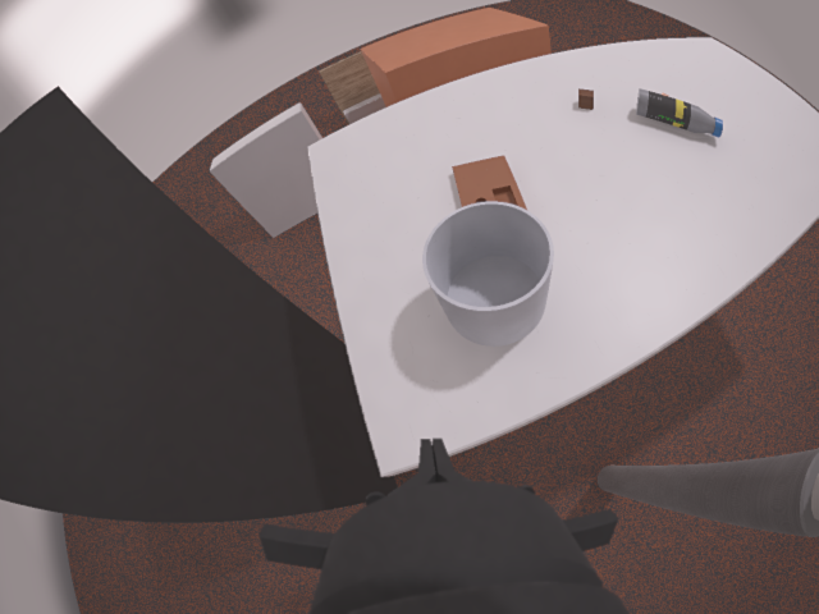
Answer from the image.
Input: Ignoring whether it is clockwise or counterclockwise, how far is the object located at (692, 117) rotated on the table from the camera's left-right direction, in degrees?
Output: Around 30 degrees
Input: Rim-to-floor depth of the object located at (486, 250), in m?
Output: Around 0.07 m
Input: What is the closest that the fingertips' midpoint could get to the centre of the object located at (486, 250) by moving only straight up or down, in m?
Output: Around 0.14 m
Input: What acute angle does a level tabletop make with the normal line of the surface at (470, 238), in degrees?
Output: Around 1 degree
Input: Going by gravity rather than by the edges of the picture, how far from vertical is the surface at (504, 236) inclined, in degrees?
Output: Around 1 degree
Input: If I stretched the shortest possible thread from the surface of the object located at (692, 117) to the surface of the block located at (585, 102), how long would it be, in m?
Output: Around 0.07 m
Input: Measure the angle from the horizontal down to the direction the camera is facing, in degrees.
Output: Around 58 degrees
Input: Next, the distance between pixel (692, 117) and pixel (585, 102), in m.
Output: Around 0.17 m
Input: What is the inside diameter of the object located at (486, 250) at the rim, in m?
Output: Around 0.10 m
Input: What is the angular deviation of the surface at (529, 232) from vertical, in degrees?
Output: Around 1 degree
